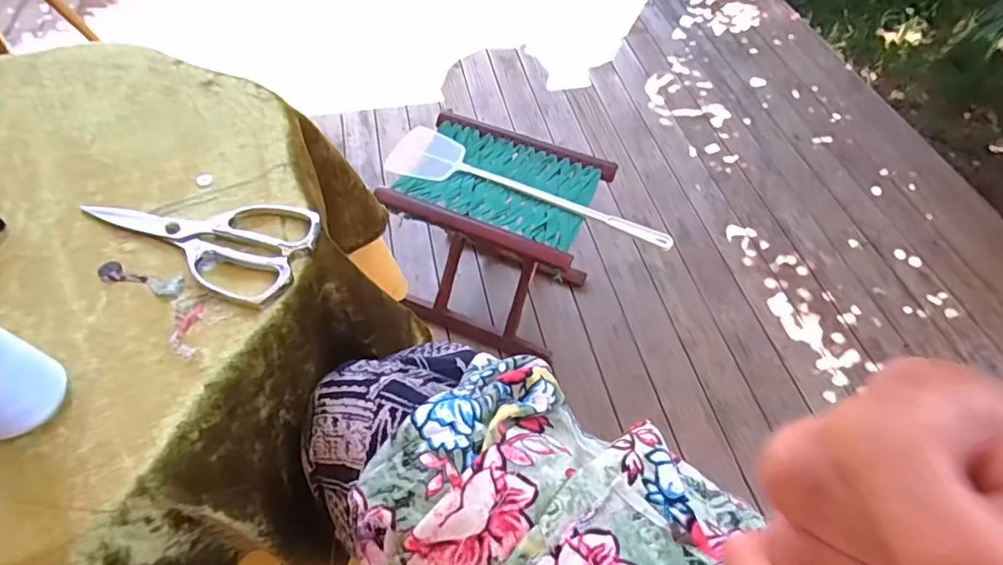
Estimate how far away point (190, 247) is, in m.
0.388
